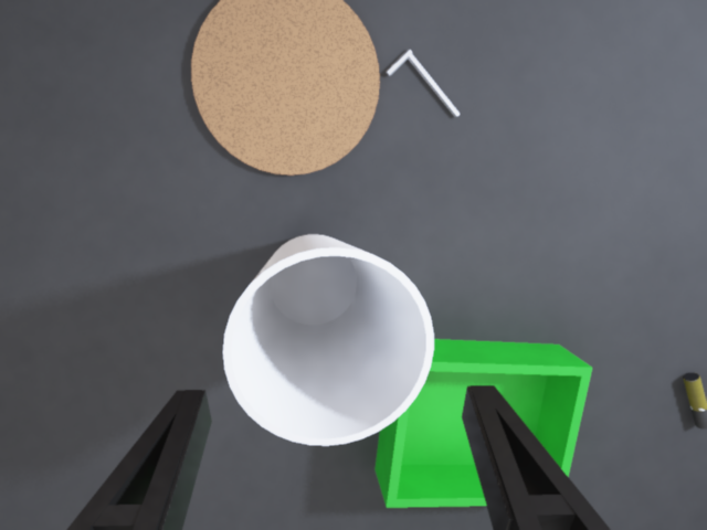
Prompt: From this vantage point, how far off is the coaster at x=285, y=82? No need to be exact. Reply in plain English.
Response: The coaster at x=285, y=82 sits about 10 inches away.

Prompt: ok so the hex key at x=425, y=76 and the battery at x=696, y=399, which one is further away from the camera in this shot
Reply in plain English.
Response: The farther one is the battery.

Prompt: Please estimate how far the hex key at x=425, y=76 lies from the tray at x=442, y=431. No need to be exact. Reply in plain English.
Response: About 9 inches.

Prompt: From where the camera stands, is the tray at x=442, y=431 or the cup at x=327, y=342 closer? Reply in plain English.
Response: The cup, I think.

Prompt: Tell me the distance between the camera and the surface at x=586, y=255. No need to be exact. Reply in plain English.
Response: Its depth is about 13 inches.

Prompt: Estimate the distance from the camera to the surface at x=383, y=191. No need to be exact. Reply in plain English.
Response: 11 inches or so.

